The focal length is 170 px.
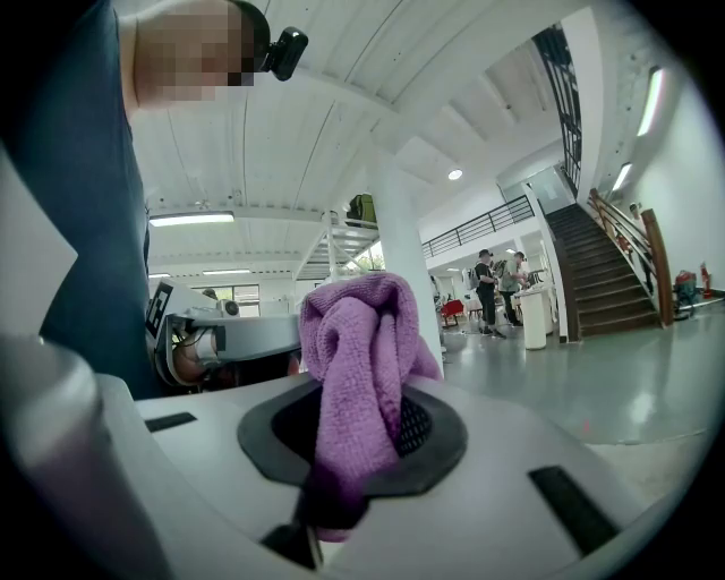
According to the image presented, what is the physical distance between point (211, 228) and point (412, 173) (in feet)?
20.872

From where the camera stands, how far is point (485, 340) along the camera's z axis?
8.409 ft

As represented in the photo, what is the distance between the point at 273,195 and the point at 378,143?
1608 mm

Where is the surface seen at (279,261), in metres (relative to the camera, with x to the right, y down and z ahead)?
(-2.165, -0.664, 4.300)

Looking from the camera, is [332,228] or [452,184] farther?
[452,184]

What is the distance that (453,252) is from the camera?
668.1 cm

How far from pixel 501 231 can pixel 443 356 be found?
538.1cm

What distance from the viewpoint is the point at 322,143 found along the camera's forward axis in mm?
1490

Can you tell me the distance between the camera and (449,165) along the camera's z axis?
5202mm

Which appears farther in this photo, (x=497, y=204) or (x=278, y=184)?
(x=497, y=204)

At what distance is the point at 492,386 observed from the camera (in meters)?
1.207

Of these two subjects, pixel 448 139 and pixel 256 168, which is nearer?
pixel 256 168

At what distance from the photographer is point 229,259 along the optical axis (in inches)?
145.48

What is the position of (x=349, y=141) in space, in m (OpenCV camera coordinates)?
(-0.118, -1.557, 1.515)

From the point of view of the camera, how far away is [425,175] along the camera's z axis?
5630 millimetres

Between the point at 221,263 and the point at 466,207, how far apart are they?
8755mm

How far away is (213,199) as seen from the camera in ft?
5.999

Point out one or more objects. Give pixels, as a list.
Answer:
- cloth (357,363)
